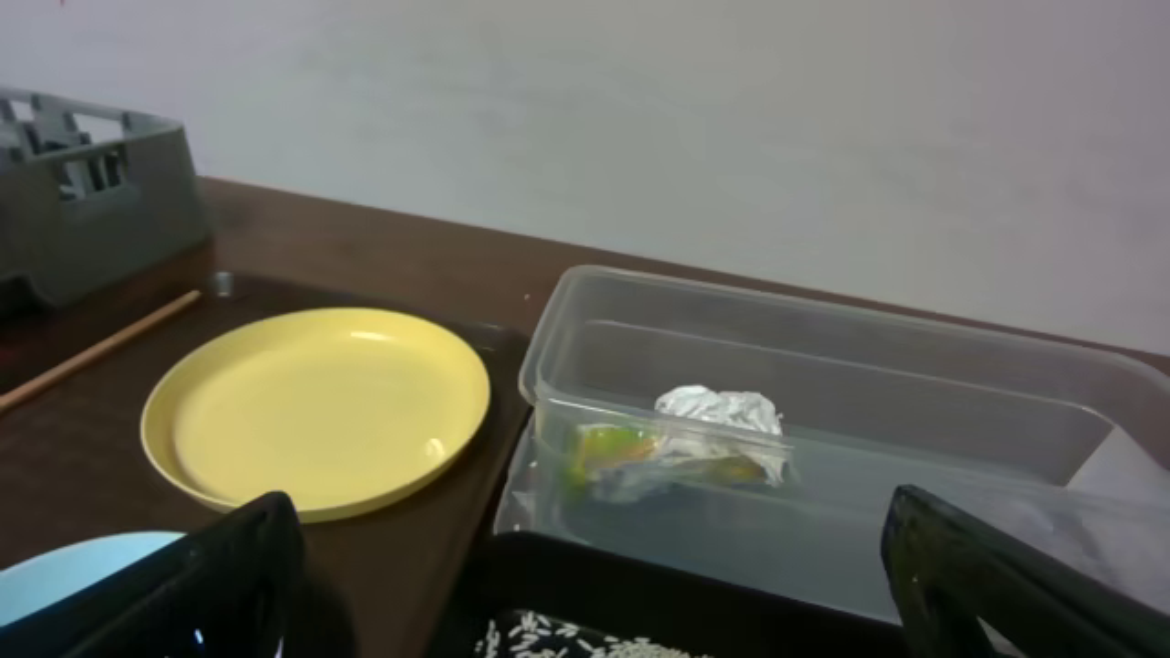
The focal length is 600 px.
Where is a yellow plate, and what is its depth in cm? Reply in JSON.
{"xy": [322, 408], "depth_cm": 35.9}
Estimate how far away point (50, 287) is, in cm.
41.9
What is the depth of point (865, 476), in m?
0.276
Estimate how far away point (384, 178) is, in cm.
63.7
